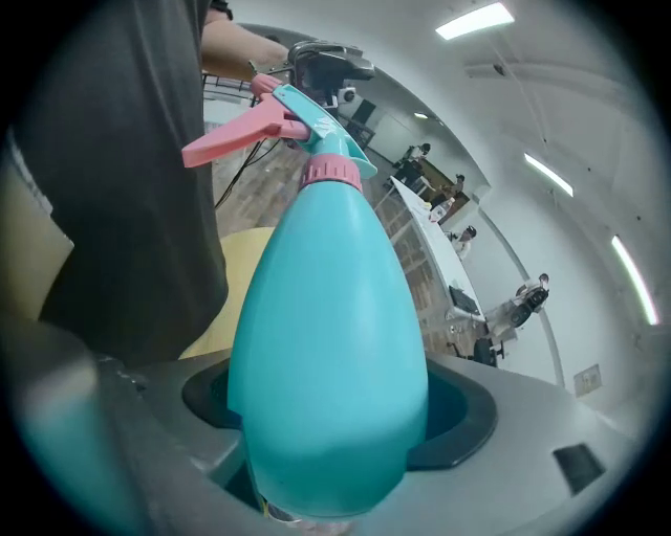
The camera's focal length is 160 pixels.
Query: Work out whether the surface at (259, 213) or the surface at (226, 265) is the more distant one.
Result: The surface at (259, 213)
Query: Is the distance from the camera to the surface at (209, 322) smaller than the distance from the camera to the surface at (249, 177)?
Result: Yes
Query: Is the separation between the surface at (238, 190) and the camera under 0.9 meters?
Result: No
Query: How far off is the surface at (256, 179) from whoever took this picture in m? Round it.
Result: Roughly 2.0 meters
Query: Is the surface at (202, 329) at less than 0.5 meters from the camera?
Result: Yes
